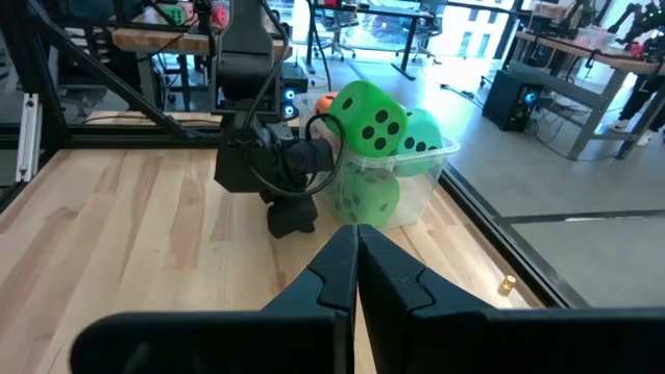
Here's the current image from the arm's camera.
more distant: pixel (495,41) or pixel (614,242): pixel (495,41)
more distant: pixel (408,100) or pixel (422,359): pixel (408,100)
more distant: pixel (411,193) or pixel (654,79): pixel (654,79)
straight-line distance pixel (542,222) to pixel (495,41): 3.69 m
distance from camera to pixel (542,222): 2.12 m
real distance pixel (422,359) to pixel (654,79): 4.29 m
